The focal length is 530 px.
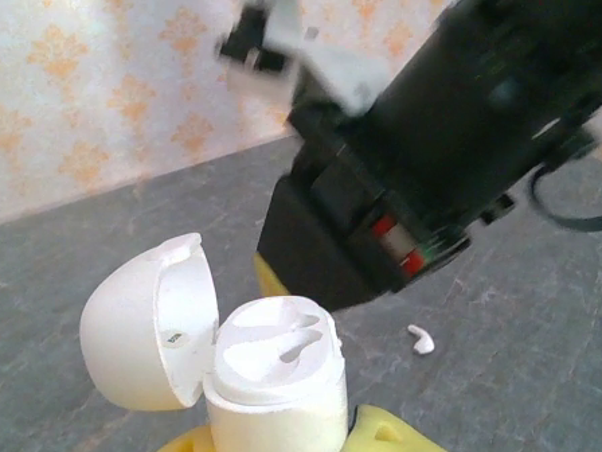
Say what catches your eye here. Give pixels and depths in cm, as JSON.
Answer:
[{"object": "white case", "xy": [276, 381], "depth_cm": 7.0}, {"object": "loose white earbud", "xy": [422, 338], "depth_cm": 44.6}]

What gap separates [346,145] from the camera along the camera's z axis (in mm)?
166

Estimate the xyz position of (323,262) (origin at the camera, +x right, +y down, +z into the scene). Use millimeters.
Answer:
(8, 14, 198)

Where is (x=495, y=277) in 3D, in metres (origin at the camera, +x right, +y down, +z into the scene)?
(0.191, 0.051, 0.527)

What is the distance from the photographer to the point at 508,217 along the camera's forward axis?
61.7cm

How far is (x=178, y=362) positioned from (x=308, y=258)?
0.410 ft

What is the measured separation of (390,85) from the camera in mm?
192

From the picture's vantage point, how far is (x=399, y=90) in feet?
0.60

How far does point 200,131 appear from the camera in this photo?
0.68 meters

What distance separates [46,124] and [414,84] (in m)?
0.49

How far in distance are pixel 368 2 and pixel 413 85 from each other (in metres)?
0.64

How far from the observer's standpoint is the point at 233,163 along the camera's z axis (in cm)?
68.8

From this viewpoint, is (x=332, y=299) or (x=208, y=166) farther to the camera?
(x=208, y=166)

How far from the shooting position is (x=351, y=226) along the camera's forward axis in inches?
6.89

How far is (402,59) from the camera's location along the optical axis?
854 millimetres

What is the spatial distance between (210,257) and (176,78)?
23.4 centimetres

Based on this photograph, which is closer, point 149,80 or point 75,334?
point 75,334

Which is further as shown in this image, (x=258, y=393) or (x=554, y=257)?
(x=554, y=257)
